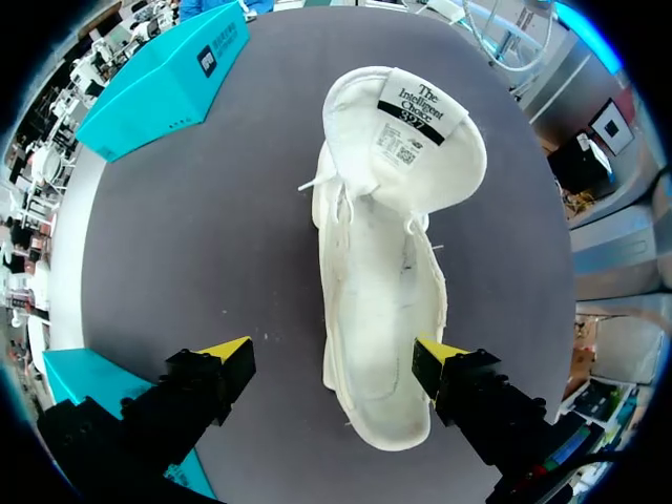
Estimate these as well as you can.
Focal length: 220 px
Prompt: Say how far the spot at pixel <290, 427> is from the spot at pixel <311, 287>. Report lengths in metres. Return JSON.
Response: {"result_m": 0.168}

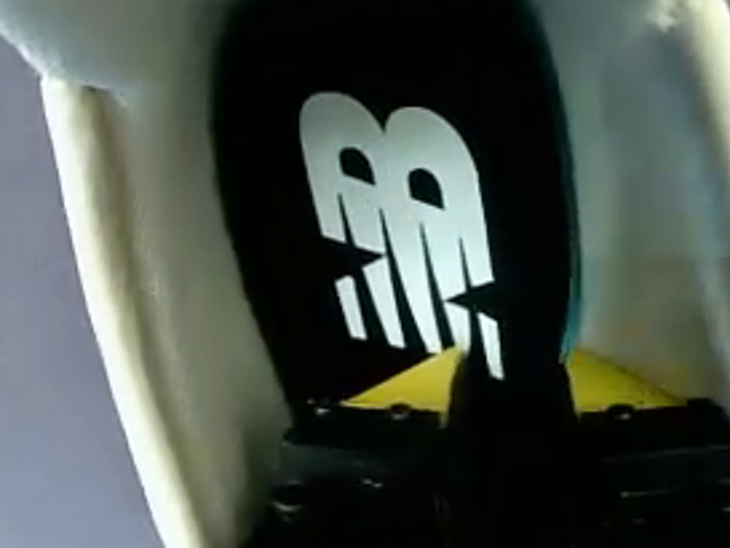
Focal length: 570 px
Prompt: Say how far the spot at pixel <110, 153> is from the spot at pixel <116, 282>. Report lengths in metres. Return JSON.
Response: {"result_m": 0.020}

